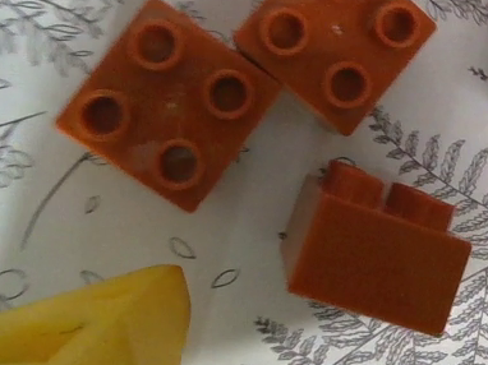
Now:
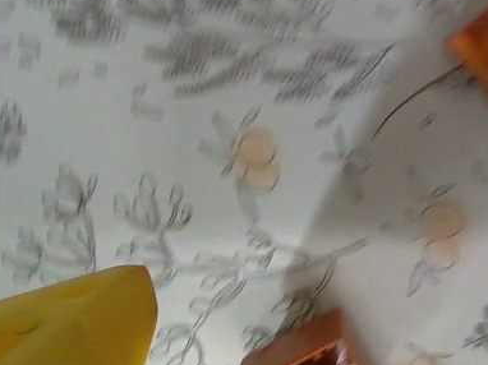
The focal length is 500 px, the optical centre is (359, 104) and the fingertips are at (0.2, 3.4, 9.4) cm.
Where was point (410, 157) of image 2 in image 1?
[83, 258]
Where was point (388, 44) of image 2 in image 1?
[6, 127]
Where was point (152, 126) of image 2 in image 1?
out of view
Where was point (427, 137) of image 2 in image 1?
[97, 227]
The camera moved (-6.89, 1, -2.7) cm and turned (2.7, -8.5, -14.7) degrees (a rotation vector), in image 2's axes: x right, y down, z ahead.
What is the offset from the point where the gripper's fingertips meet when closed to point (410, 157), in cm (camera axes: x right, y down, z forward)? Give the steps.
Match in image 1: (83, 258)
Lens distortion: small
With the camera's turn undone = (83, 258) rotated by (-2.7, 8.5, 14.7) degrees = (140, 210)
Parallax in x = 140 - 410 = -270 px
Pixels from centre = 140 - 359 = -219 px
Depth = (focal length * move right - pixels from centre * move ahead) / parallax = (500 * (-6.89) - (-219) * (-2.7)) / (-270) = (-3445 - 591.3) / (-270) = -4036.3 / (-270) = 14.9 cm
Right of the camera = (x - centre x) * depth / focal length = (410 - 359) * 14.9 / 500 = 1.5 cm
Down from the camera = (y - centre y) * depth / focal length = (157 - 104) * 14.9 / 500 = 1.6 cm
From the fingertips = (right, down, depth) - fingertips = (1.5, 1.6, 14.9) - (0.2, 3.4, 9.4) = (1.3, -1.8, 5.5) cm
Between the fingers? no
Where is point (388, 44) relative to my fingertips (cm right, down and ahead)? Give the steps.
Match in image 1: (6, 127)
Lens distortion: small
With the camera's turn undone = (6, 127) rotated by (-2.7, 8.5, 14.7) degrees = (109, 74)
Parallax in x = 109 - 388 = -279 px
Pixels from centre = 109 - 359 = -250 px
Depth = (focal length * move right - pixels from centre * move ahead) / parallax = (500 * (-6.89) - (-250) * (-2.7)) / (-279) = (-3445 - 675) / (-279) = -4120 / (-279) = 14.8 cm
Right of the camera = (x - centre x) * depth / focal length = (388 - 359) * 14.8 / 500 = 0.9 cm
Down from the camera = (y - centre y) * depth / focal length = (44 - 104) * 14.8 / 500 = -1.8 cm
From the fingertips = (right, down, depth) - fingertips = (0.9, -1.8, 14.8) - (0.2, 3.4, 9.4) = (0.7, -5.2, 5.4) cm
Between the fingers? no
